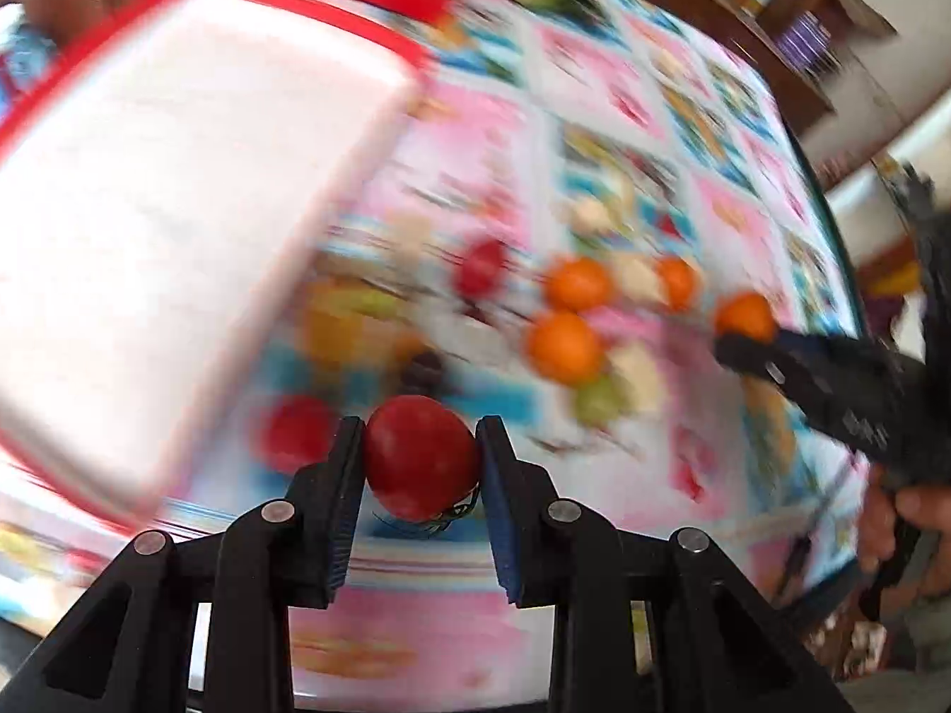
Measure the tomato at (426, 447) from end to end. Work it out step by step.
Actual size ≈ 2.9 cm
Edge pixels: (371, 488), (462, 422)
Size in pixels = √((462 − 371)² + (488 − 422)²) = 112 px
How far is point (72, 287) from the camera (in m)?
0.159
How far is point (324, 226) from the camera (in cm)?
21.2
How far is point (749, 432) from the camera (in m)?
0.236
